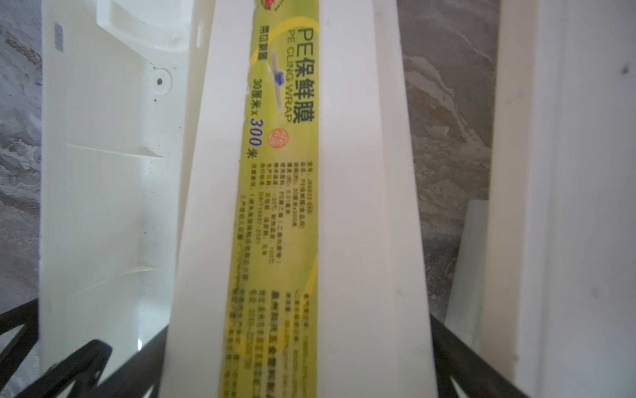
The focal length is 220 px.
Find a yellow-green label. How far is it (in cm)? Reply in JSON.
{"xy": [268, 366], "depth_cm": 6.5}
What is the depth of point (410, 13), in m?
0.153
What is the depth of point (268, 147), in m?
0.077
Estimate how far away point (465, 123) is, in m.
0.150
